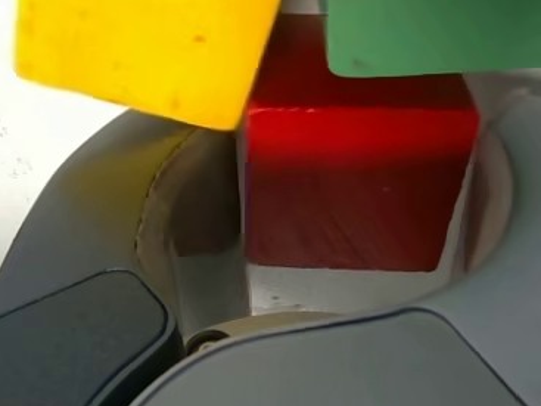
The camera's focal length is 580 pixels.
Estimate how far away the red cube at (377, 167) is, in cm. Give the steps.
True span ≈ 4.0 cm
Edges: (245, 127), (459, 193)
Span in pixels = √((459 - 245)² + (193 - 127)²) = 224 px
Distance = focal length · true span / span in pixels = 580 · 4.0 / 224 = 10.4 cm
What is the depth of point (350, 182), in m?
0.103
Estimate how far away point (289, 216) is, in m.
0.108
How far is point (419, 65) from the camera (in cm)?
9.0
